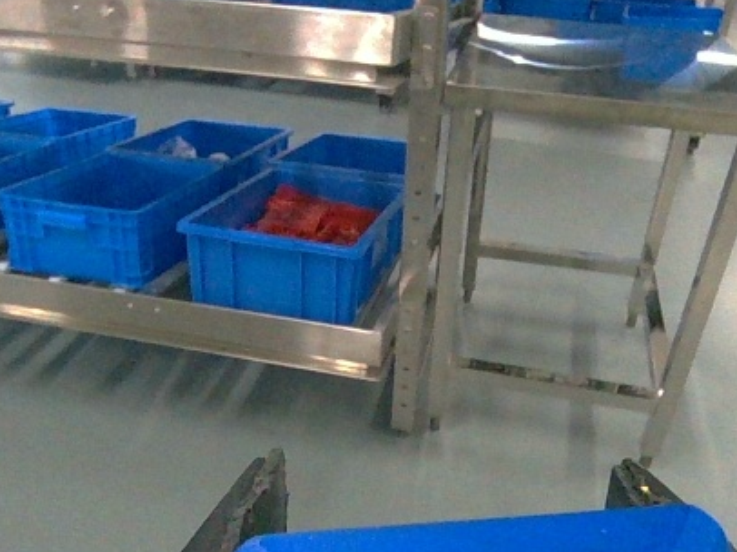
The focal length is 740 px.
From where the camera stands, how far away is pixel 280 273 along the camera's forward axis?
4.425ft

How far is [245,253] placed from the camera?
1.35 meters

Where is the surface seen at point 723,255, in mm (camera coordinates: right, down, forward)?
(615, -36, 1264)

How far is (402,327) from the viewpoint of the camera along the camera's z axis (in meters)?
1.46

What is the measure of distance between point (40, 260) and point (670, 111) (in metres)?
1.22

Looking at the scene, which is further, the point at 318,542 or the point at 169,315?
the point at 169,315

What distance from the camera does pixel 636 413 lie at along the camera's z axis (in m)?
1.70

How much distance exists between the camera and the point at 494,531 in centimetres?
6.6

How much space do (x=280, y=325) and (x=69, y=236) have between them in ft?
1.54

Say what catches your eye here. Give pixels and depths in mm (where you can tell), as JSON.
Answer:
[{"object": "steel table", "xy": [605, 68]}, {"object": "end bin", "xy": [287, 246], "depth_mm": 1309}, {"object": "bottom shelf", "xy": [151, 320], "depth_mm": 1425}]

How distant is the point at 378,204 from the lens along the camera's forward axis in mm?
1728

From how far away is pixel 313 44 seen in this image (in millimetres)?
1090

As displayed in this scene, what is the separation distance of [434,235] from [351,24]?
45.4cm

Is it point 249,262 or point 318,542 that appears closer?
point 318,542

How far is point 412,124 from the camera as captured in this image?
1.24 meters

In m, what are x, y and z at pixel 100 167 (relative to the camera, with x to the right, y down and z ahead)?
(-0.645, -0.258, 1.800)

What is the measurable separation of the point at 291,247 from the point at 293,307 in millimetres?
126
